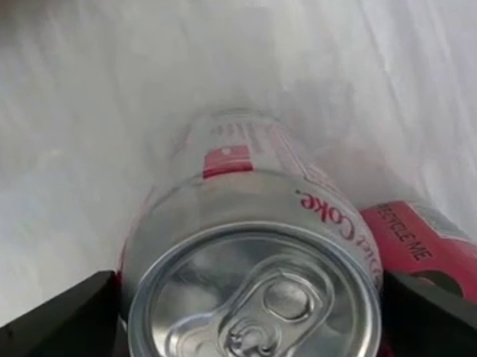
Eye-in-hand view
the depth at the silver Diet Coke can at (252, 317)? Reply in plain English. From the viewpoint of this photo, the silver Diet Coke can at (252, 317) is 9.3cm away.
